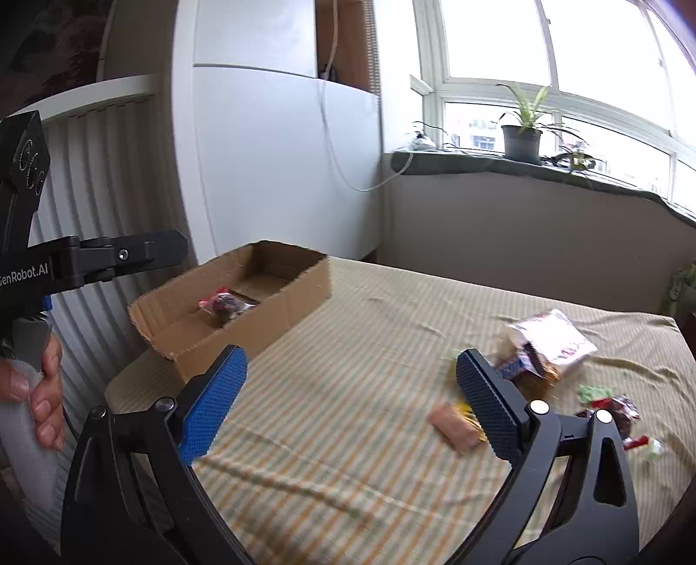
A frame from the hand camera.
Query: Next: the cardboard box located at <278, 313> or the striped cloth located at <348, 434>, which is closer to the camera? Format: JSON
Result: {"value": "striped cloth"}
Query: Is the surface at <403, 147> at a shallower depth than the surface at <498, 185>? Format: JSON
Result: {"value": false}
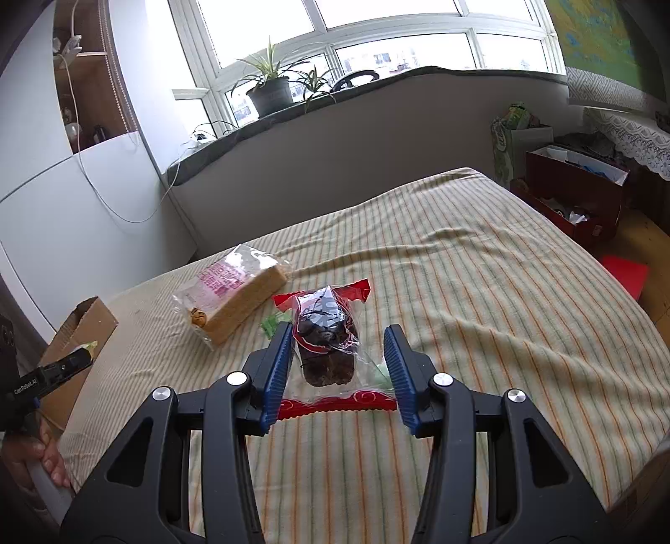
Query: Next: the surface at <485, 361> or the surface at <522, 137>, which is closer to the camera? Format: JSON
Result: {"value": "surface at <485, 361>"}
Query: Is the surface at <355, 46> at a shallower depth than the surface at <341, 334>? Format: JSON
Result: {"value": false}
